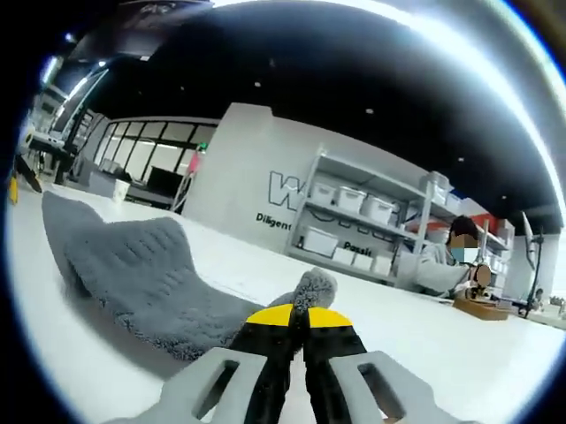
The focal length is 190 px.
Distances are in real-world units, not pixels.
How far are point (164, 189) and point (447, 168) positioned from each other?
5.148 meters

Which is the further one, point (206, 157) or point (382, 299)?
point (206, 157)

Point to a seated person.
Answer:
[447, 260]

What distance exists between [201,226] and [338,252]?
64.09 inches

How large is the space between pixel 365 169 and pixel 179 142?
12.160 ft

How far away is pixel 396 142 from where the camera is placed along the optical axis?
2437mm

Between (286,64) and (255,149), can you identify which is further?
(255,149)

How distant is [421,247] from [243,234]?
236.0 cm

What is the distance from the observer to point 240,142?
8.545ft

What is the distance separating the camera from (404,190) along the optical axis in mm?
2066

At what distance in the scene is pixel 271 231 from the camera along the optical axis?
2602 mm

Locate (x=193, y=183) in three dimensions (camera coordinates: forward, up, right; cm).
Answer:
(248.2, 55.8, -151.0)

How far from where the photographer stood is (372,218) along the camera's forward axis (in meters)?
1.955

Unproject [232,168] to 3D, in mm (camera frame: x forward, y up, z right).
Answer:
(2587, 771, -913)

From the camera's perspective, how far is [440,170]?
8.145 feet

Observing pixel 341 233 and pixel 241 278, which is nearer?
pixel 241 278

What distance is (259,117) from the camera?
8.642ft

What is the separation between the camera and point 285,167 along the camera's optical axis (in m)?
2.660
